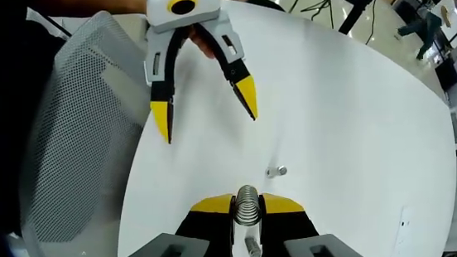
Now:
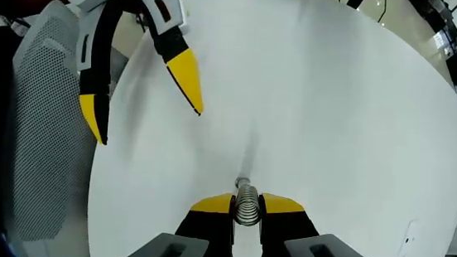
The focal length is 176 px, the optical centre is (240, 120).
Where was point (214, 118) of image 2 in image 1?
[248, 124]
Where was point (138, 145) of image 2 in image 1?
[184, 146]
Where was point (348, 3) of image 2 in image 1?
[340, 30]
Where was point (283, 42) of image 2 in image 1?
[294, 67]
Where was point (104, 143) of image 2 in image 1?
[169, 142]
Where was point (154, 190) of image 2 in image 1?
[199, 183]
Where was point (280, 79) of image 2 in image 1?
[294, 95]
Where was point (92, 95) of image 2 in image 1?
[165, 102]
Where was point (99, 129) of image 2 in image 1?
[168, 131]
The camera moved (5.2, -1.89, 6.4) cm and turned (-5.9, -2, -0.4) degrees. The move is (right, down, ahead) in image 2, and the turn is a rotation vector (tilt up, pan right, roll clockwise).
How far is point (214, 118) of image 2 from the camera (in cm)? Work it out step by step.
Match in image 1: (248, 124)
Lens distortion: small
Without the rotation = (248, 124) rotated by (5.9, 2, 0.4) degrees = (254, 106)
Disparity in x = 254 - 214 = 40 px
Pixels from centre = 254 - 240 = 14 px
Depth = (focal length * move right - pixels from centre * move ahead) / disparity = (176 * 5.2 - 14 * 6.4) / 40 = (915.2 - 89.6) / 40 = 825.6 / 40 = 20.6 cm
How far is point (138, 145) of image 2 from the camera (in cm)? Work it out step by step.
Match in image 1: (184, 146)
Lens distortion: too large to triangulate
Depth ≈ 19.2 cm
